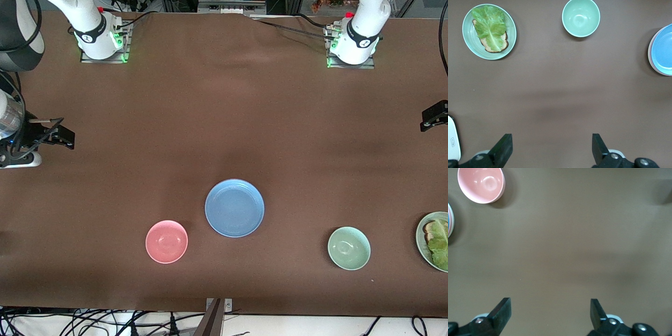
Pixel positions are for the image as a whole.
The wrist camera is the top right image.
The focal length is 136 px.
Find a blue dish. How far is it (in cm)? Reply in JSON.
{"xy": [662, 49], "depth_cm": 53.6}
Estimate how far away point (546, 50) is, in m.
0.541
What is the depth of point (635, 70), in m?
0.559
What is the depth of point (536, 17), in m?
0.521
